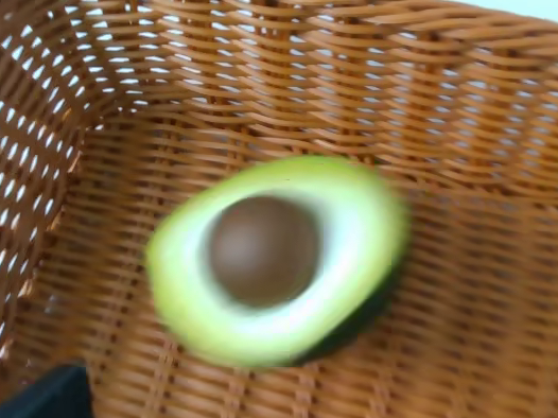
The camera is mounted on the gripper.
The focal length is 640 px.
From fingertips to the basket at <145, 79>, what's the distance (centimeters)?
18.6

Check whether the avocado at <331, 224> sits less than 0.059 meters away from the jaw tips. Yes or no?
No

